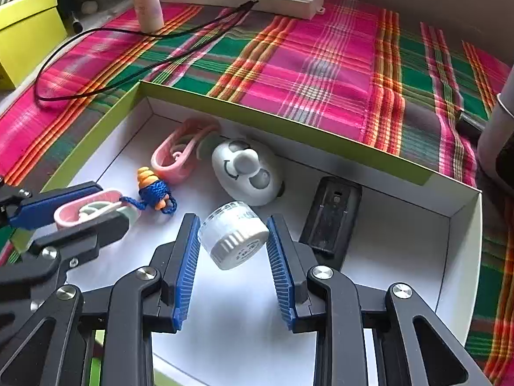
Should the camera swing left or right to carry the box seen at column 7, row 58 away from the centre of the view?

Right.

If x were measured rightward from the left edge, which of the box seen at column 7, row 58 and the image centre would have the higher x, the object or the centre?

The centre.

